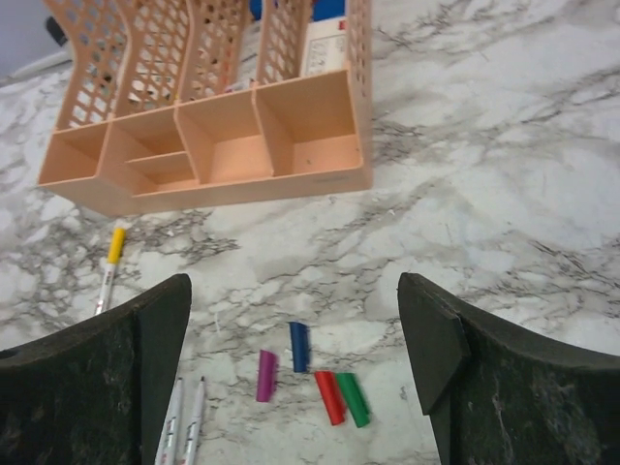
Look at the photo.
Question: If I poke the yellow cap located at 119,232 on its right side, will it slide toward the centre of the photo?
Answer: no

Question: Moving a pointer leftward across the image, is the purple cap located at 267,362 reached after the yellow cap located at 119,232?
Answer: no

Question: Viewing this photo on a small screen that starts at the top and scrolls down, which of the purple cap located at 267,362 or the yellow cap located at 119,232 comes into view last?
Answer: the purple cap

